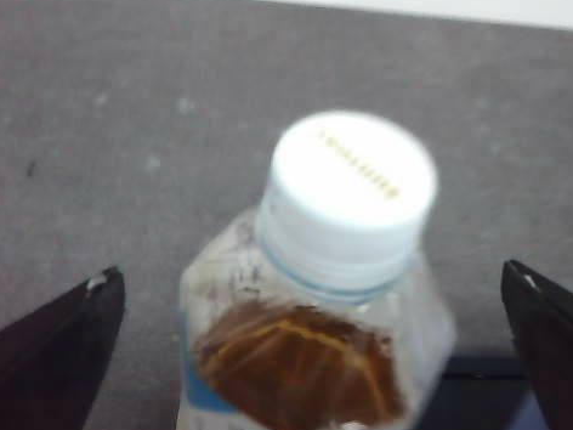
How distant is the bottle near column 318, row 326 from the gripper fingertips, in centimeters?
2.3
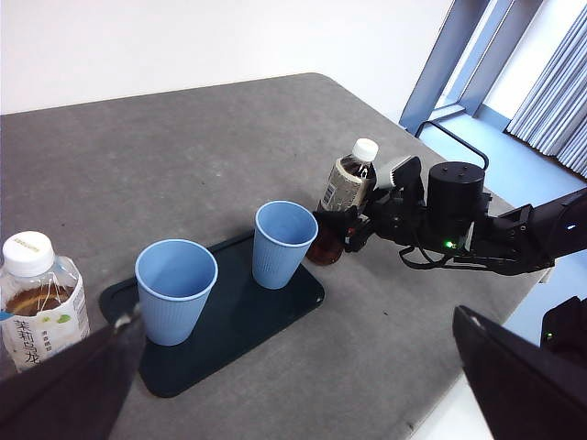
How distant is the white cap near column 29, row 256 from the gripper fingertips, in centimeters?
25.6
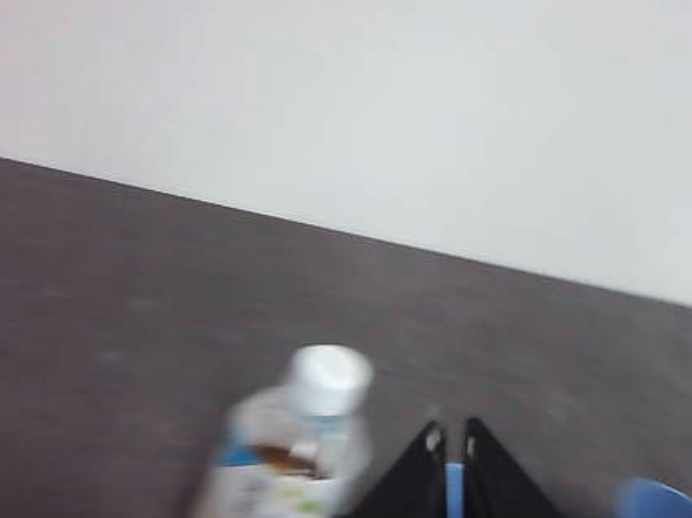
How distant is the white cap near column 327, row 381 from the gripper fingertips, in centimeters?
22.2
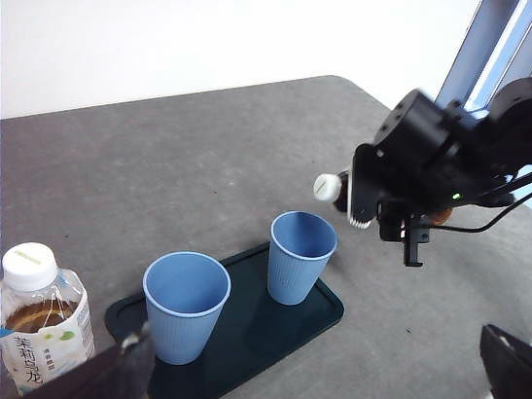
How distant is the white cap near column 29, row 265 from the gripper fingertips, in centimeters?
25.7
